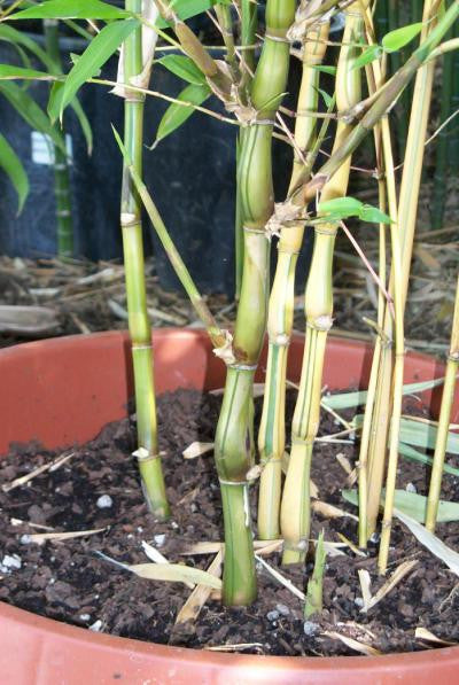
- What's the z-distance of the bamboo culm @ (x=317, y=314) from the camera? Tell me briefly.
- Estimated at 1.16 meters.
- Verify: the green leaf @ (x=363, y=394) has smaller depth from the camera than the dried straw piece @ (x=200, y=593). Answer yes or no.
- no
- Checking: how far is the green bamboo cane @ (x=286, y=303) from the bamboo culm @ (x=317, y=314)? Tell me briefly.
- It comes to 0.04 meters.
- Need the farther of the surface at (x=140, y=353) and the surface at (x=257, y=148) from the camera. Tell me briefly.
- the surface at (x=140, y=353)
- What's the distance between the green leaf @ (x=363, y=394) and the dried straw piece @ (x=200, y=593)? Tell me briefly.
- Best guess: 0.32 meters.
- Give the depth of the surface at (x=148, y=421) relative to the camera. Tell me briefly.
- Close to 1.31 meters.
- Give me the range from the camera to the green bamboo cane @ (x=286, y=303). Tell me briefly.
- It's 1.19 meters away.
